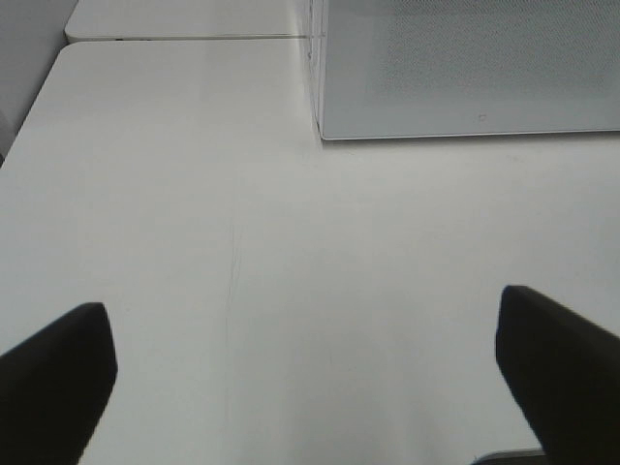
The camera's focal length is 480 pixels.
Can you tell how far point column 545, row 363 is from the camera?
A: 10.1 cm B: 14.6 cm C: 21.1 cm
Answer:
A
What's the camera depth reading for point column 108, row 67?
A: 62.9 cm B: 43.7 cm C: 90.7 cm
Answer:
A
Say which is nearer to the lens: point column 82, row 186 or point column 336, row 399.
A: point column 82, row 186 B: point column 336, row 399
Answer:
B
